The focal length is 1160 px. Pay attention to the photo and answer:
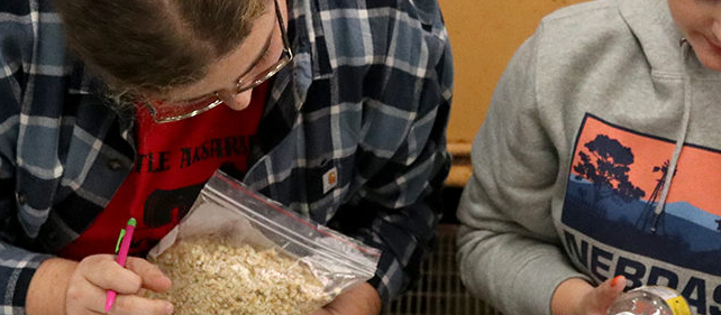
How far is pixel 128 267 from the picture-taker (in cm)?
121

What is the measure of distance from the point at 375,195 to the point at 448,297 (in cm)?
173

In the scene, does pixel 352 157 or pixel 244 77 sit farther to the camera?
pixel 352 157

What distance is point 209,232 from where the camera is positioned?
1249mm

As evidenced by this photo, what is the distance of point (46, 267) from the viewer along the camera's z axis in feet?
4.09

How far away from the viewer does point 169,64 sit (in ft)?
3.44

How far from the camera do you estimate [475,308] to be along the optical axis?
3094 mm

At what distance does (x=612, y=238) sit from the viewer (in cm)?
131

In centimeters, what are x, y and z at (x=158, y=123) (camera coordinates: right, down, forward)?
(-22, -4, 128)

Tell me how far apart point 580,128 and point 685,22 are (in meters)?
0.18

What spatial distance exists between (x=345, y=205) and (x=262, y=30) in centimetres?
40

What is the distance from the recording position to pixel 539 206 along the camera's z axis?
139cm

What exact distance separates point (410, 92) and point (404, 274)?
255mm

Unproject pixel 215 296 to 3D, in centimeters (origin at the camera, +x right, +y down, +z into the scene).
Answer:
(-15, 15, 123)

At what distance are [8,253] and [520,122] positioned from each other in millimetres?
587

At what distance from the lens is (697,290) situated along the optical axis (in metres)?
1.28

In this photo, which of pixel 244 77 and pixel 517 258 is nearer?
pixel 244 77

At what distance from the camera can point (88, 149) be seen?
126 centimetres

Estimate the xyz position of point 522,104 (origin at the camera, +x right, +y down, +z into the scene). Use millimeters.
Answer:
(190, -62, 1342)

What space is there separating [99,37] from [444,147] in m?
0.57
